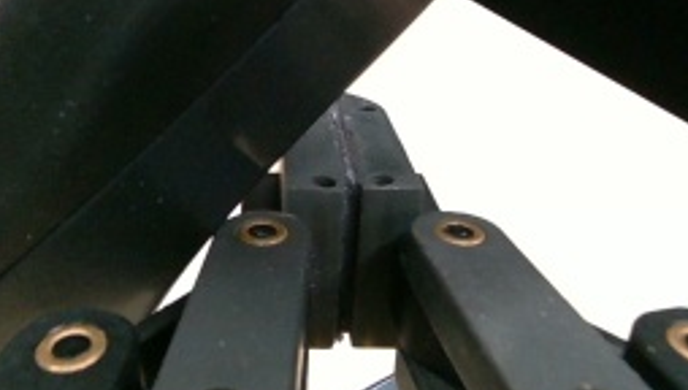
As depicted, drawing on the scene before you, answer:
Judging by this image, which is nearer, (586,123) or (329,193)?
(329,193)

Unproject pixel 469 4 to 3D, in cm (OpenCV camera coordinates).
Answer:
(11.3, -17.4, 53.3)

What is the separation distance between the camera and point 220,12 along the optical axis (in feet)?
0.215

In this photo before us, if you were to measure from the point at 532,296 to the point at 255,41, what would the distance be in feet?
0.136

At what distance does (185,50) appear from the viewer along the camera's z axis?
0.220 feet

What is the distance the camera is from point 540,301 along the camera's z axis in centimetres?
6.6

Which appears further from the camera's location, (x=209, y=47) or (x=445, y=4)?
(x=445, y=4)

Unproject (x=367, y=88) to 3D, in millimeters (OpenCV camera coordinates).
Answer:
(15, -73, 400)

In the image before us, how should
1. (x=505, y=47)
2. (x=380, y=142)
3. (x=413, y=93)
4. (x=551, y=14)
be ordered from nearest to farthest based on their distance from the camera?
(x=380, y=142)
(x=413, y=93)
(x=505, y=47)
(x=551, y=14)

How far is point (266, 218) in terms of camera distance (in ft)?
0.258

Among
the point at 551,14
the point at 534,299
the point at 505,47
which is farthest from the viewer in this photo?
the point at 551,14

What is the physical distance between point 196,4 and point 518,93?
15.48 inches

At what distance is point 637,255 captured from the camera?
0.327 meters

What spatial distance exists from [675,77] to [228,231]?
3.362 feet

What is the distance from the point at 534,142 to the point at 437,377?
33.3 centimetres

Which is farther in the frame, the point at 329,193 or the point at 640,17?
the point at 640,17

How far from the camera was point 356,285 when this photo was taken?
87 mm

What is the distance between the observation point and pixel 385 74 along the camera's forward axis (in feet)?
1.366

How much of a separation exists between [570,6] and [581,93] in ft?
2.183

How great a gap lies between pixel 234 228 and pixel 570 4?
3.540 ft

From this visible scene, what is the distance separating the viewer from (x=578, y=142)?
39.6cm

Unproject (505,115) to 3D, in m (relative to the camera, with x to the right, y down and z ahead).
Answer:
(0.108, -0.055, 0.406)

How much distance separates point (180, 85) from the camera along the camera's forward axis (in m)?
0.068
